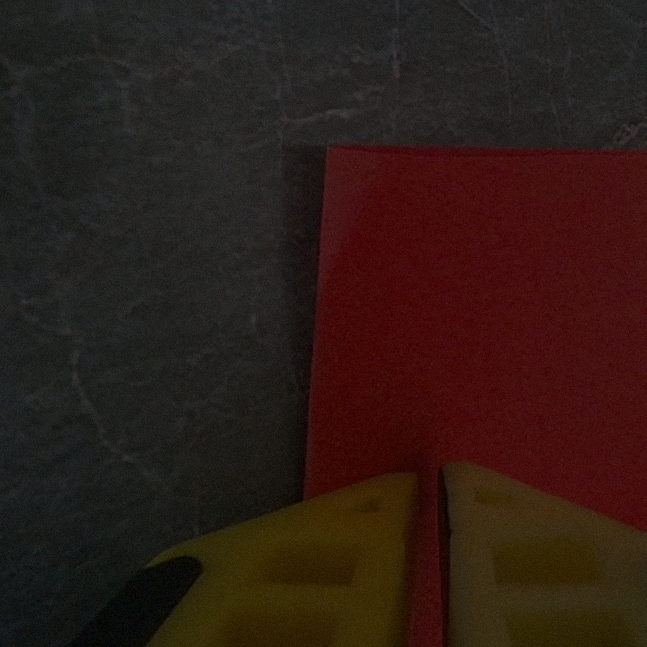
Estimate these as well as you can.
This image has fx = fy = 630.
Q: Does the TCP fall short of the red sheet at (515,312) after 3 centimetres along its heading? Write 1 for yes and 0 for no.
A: 0
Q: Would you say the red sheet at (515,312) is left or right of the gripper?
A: right
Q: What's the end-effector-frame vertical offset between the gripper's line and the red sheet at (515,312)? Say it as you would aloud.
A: up two centimetres
